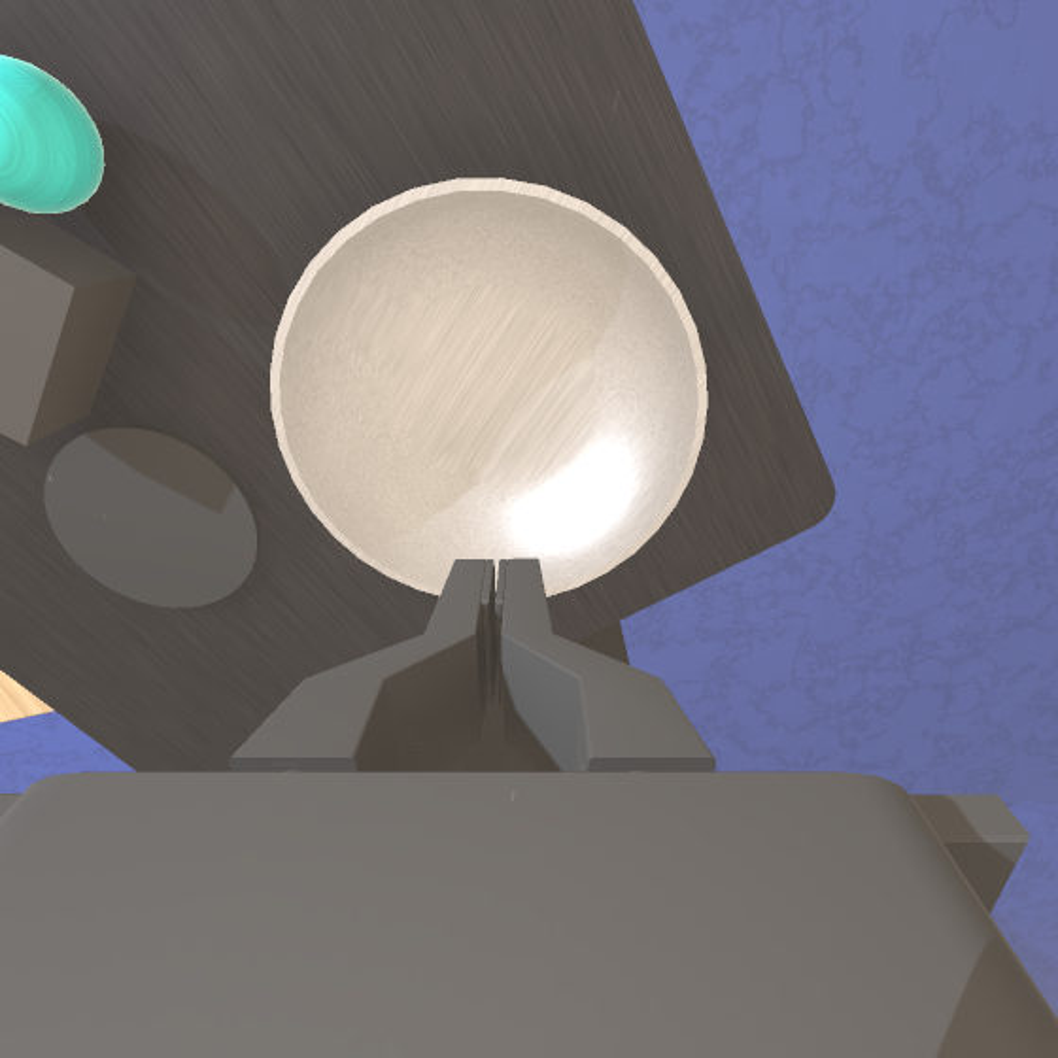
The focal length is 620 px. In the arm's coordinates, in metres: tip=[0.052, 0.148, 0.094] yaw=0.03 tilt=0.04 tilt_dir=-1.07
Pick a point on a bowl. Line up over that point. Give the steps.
Bowl: pixel (488, 384)
Spot straight below the gripper: (510, 398)
Error right in the image ~ -0.008 m
Error up in the image ~ 0.006 m
Image right, in the arm's axes = (cos(yaw), sin(yaw)) = (cos(0.03), sin(0.03)) = (1.000, 0.030)
Image up, in the arm's axes = (-sin(yaw), cos(yaw)) = (-0.030, 1.000)
Move = error right * image right + error up * image up = -0.008 * (1.000, 0.030) + 0.006 * (-0.030, 1.000) = (-0.008, 0.006) m
Target = tip + move = (0.052, 0.148) + (-0.008, 0.006) = (0.044, 0.154) m
Distance to move = sqrt((-0.008)**2 + 0.006**2) = 0.010 m
Lined up to begin with (within 0.02 m)? 0.010 < 0.02, so yes
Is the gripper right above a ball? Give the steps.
Ball: pixel (44, 142)
Spot straight below the gripper: (510, 398)
Error right in the image ~ -0.128 m
Error up in the image ~ 0.084 m
Image right, in the arm's axes = (cos(yaw), sin(yaw)) = (cos(0.03), sin(0.03)) = (1.000, 0.030)
Image up, in the arm's axes = (-sin(yaw), cos(yaw)) = (-0.030, 1.000)
Move = error right * image right + error up * image up = -0.128 * (1.000, 0.030) + 0.084 * (-0.030, 1.000) = (-0.131, 0.080) m
Target = tip + move = (0.052, 0.148) + (-0.131, 0.080) = (-0.079, 0.228) m
Distance to move = sqrt((-0.131)**2 + 0.080**2) = 0.153 m
Lined up (within 0.02 m)? 0.153 >= 0.02, so no
